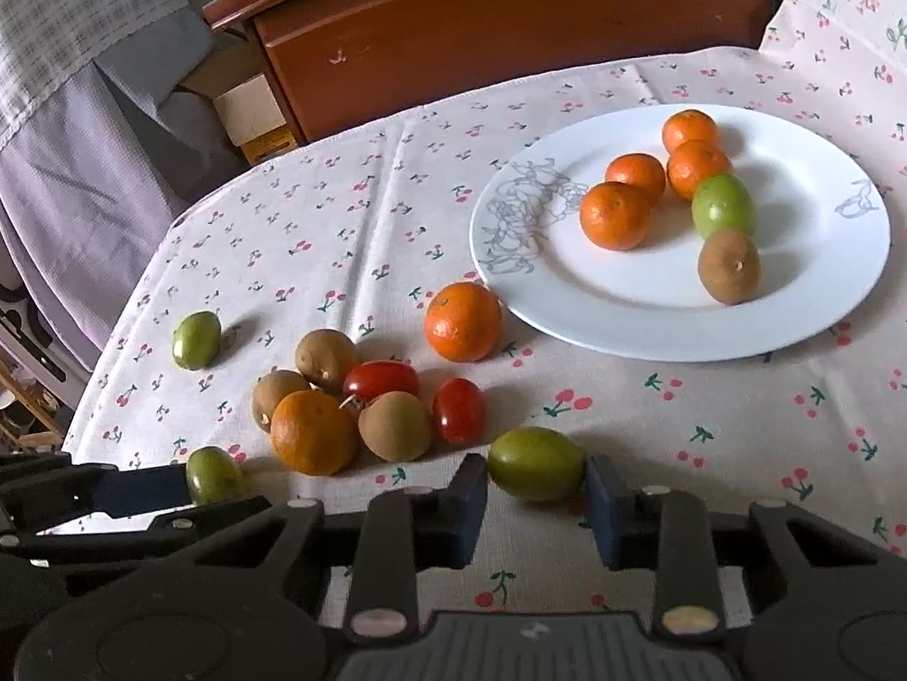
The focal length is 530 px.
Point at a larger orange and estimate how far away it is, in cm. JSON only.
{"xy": [463, 315], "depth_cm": 20.4}
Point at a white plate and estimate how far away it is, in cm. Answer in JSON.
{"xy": [641, 303], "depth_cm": 21.1}
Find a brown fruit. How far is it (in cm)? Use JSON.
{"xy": [727, 257], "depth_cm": 18.9}
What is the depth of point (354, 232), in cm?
30.5
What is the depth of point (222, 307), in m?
0.292
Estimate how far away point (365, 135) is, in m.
0.398
